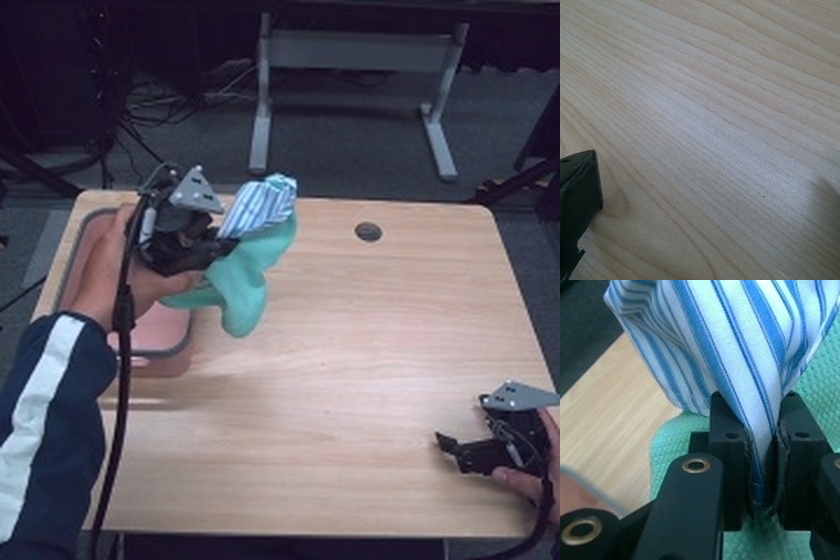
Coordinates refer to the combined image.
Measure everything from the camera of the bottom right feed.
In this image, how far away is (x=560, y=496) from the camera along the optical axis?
348mm

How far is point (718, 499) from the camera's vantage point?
0.215 feet

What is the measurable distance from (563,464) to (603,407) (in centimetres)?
8.3

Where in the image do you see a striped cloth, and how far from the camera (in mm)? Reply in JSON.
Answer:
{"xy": [733, 320], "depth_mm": 90}

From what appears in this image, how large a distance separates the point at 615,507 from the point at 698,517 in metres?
0.301

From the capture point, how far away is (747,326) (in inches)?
3.57

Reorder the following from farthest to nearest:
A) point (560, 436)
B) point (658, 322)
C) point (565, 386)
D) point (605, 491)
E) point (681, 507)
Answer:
point (565, 386)
point (560, 436)
point (605, 491)
point (658, 322)
point (681, 507)

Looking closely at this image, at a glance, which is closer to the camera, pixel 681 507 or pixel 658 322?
pixel 681 507

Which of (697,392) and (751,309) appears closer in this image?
(751,309)

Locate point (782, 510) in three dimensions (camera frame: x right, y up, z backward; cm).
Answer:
(2.2, -2.4, -8.7)

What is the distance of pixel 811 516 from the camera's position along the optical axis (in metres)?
0.085

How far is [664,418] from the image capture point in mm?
404

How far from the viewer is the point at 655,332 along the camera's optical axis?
0.119 m

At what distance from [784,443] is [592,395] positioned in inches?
15.85

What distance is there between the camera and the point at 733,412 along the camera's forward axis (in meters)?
0.096

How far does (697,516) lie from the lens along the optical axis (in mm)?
61

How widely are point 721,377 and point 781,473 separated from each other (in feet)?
0.103

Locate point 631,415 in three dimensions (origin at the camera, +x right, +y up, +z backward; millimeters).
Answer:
(-84, 6, -420)
